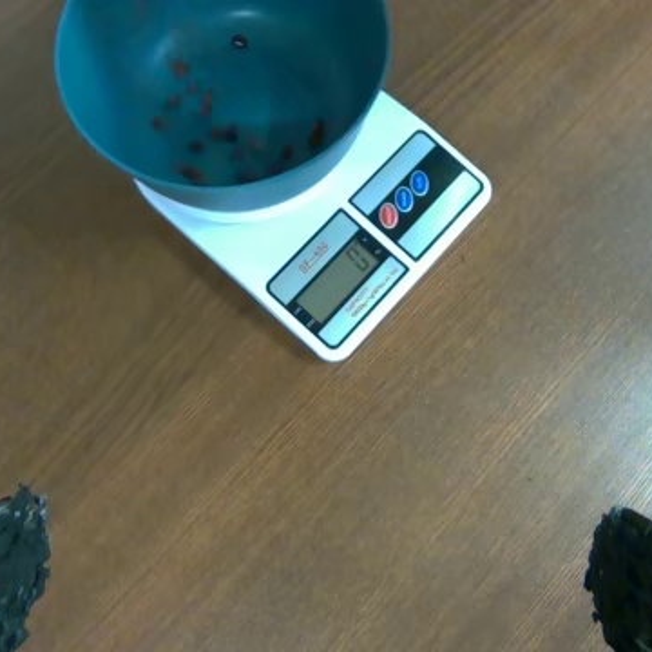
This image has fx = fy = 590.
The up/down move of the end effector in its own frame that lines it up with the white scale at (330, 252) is 1.7 inches down.
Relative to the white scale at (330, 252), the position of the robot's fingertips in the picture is lower.
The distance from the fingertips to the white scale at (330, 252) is 10.5 inches.
